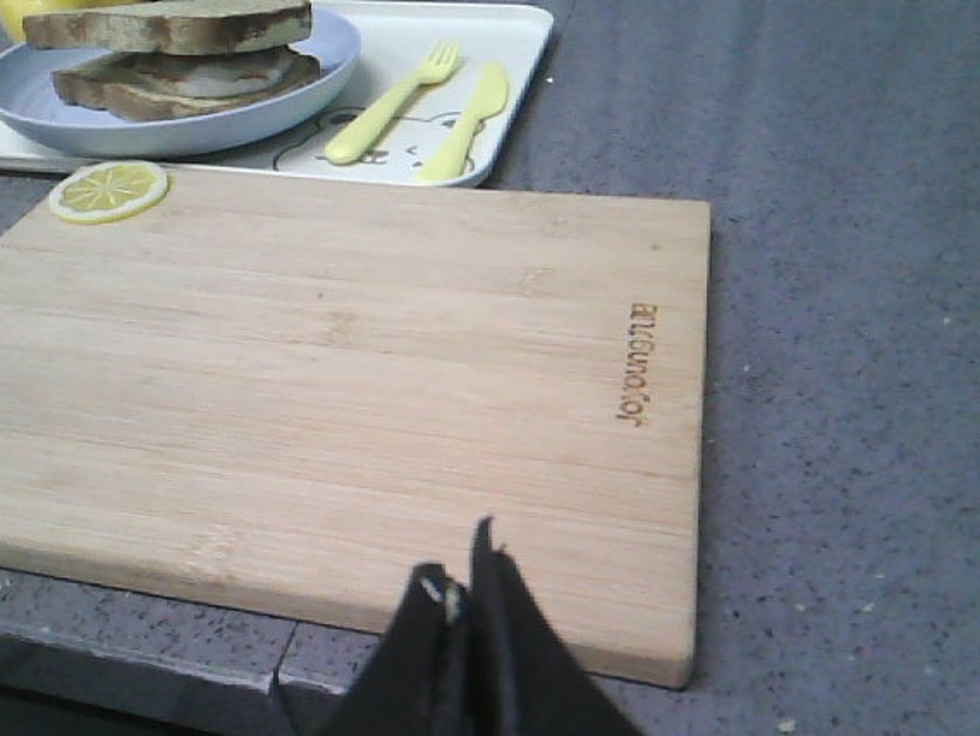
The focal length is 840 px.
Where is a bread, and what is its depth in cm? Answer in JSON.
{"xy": [174, 26], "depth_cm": 44.6}
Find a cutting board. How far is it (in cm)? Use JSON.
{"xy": [258, 394], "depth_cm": 31.3}
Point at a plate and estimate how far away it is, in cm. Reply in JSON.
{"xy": [18, 93], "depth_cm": 52.3}
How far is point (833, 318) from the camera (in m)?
0.352
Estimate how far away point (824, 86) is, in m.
0.520
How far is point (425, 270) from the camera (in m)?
0.367
